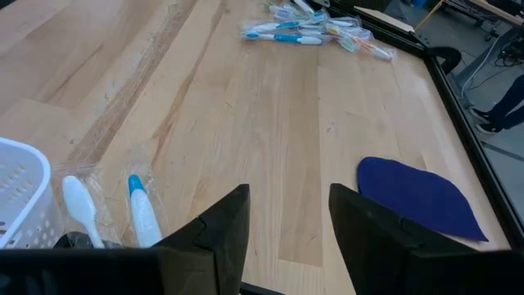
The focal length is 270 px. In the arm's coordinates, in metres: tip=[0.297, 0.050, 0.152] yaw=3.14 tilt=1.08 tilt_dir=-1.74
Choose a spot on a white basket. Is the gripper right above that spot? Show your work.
White basket: at (31, 221)
Spot straight below the gripper: (221, 282)
Offset right in the picture ≈ -0.116 m
Offset up in the picture ≈ 0.003 m
Picture right, in the arm's axes = (cos(yaw), sin(yaw)) = (cos(3.14), sin(3.14)) = (-1.000, 0.002)
Picture up, in the arm's axes = (-sin(yaw), cos(yaw)) = (-0.002, -1.000)
Move = offset right × picture right + offset up × picture up = -0.116 × (-1.000, 0.002) + 0.003 × (-0.002, -1.000) = (0.116, -0.003) m
New position = tip + move = (0.297, 0.050) + (0.116, -0.003) = (0.413, 0.047) m
Distance to move = √(0.116² + (-0.003)²) = 0.116 m
Lined up (within 0.02 m)? 0.116 ≥ 0.02, so no
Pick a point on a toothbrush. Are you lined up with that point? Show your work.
Toothbrush: at (142, 212)
Spot straight below the gripper: (221, 282)
Offset right in the picture ≈ -0.067 m
Offset up in the picture ≈ 0.022 m
Picture right, in the arm's axes = (cos(yaw), sin(yaw)) = (cos(3.14), sin(3.14)) = (-1.000, 0.002)
Picture up, in the arm's axes = (-sin(yaw), cos(yaw)) = (-0.002, -1.000)
Move = offset right × picture right + offset up × picture up = -0.067 × (-1.000, 0.002) + 0.022 × (-0.002, -1.000) = (0.067, -0.022) m
New position = tip + move = (0.297, 0.050) + (0.067, -0.022) = (0.364, 0.028) m
Distance to move = √(0.067² + (-0.022)²) = 0.071 m
Lined up (within 0.02 m)? 0.071 ≥ 0.02, so no
